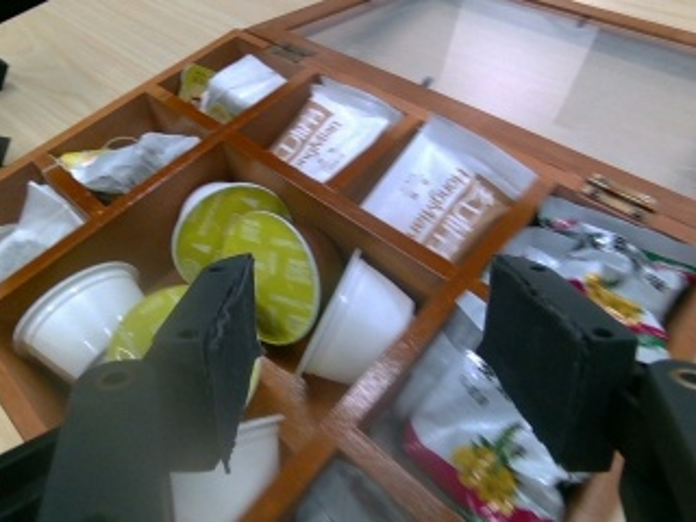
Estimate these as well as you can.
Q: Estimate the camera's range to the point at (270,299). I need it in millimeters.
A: Approximately 185 millimeters
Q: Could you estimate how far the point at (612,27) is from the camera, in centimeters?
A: Approximately 31.4 centimeters
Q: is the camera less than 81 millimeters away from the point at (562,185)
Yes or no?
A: No
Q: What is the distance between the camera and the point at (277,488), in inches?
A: Approximately 5.0 inches
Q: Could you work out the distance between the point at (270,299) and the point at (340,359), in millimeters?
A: Approximately 42 millimeters
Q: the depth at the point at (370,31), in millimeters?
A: Approximately 325 millimeters
